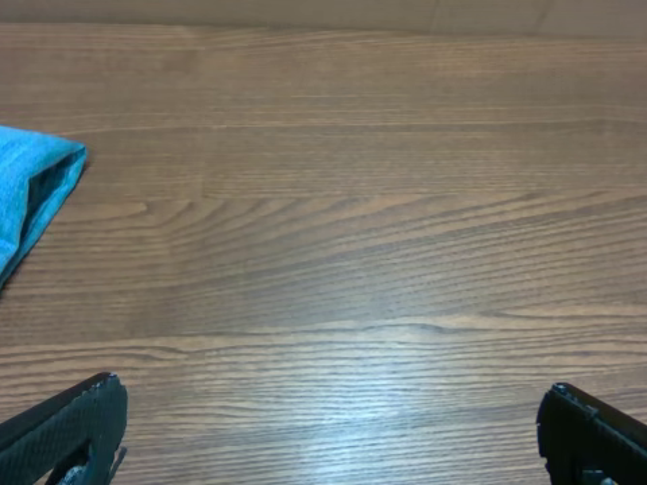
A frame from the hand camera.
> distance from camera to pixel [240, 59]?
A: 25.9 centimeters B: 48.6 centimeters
B
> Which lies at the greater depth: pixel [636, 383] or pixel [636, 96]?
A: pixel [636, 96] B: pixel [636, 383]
A
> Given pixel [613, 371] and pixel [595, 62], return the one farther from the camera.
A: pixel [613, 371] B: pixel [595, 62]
B
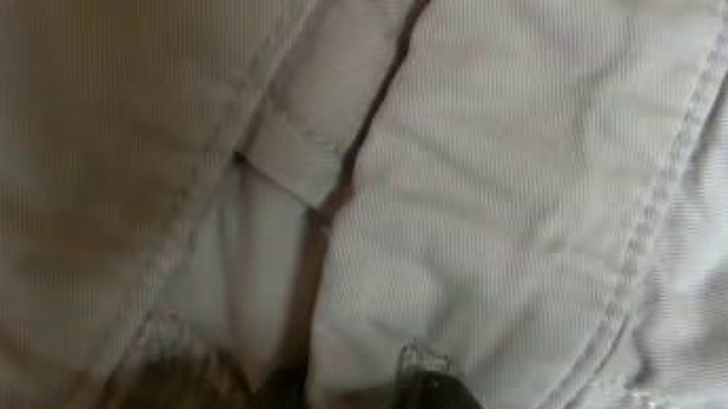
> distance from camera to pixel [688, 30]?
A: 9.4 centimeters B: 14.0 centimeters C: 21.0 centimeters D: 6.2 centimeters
A
